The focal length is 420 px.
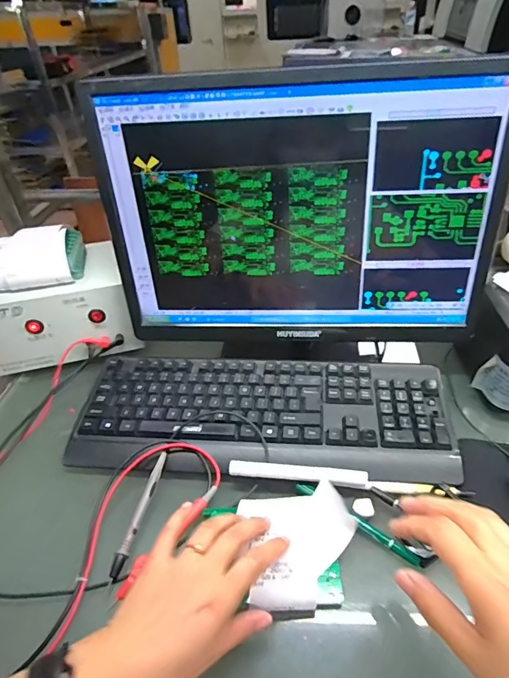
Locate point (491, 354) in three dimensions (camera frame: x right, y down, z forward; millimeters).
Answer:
(280, 18, 485)

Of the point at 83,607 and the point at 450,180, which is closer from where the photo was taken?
the point at 83,607

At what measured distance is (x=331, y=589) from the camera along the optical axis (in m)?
0.356

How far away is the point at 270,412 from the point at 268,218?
0.221 meters

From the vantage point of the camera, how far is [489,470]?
437 millimetres

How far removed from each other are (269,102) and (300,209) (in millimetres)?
107

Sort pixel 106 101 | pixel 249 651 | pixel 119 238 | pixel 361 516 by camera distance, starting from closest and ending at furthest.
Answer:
pixel 249 651
pixel 361 516
pixel 106 101
pixel 119 238

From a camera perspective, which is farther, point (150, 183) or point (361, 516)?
point (150, 183)

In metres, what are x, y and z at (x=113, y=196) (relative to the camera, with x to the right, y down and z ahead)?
(-0.156, -0.158, 0.487)

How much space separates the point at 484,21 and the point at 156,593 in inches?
98.30

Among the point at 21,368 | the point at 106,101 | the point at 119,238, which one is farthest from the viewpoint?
the point at 21,368

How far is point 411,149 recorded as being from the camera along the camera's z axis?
0.428 metres

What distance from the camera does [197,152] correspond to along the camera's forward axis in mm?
855

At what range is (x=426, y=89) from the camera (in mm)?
408

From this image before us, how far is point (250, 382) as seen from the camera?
525 millimetres

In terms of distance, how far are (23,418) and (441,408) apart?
0.523 m

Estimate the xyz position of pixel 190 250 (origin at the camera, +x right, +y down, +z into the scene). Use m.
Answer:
(-0.075, -0.104, 0.509)

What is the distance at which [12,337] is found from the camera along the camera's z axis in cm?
58.1

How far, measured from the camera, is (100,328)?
2.003 feet

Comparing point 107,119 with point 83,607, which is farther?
point 107,119

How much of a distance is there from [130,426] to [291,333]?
22.5 centimetres

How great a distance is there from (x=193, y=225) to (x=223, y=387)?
19.4 cm

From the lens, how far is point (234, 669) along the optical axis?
0.327 metres
